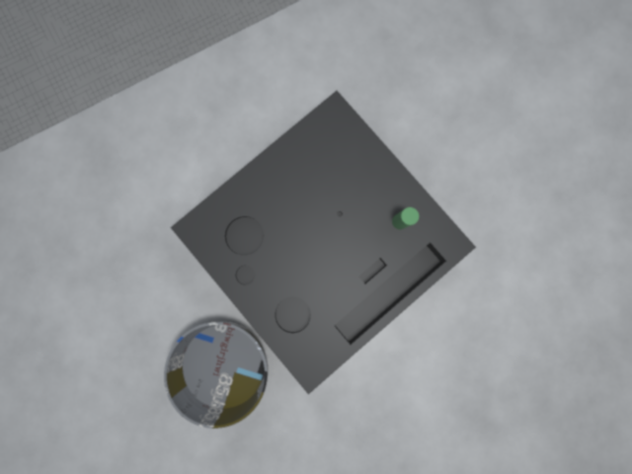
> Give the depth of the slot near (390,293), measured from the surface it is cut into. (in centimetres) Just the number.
1.8
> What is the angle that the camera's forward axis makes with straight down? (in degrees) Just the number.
5
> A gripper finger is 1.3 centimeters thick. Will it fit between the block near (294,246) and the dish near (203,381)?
No
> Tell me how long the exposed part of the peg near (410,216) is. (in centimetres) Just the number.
3.7
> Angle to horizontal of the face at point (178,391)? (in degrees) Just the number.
83
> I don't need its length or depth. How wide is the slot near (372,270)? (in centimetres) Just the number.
0.9
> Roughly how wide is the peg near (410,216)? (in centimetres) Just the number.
1.4
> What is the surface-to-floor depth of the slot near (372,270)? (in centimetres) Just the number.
1.1
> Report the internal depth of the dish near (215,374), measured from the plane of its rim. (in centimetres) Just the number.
3.0
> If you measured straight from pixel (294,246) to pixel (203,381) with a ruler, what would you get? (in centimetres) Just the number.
15.9
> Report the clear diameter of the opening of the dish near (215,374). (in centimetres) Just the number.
8.6
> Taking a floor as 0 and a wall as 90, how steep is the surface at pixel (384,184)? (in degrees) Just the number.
0
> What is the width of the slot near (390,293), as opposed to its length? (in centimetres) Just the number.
2.2
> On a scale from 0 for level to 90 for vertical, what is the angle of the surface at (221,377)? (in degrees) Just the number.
0
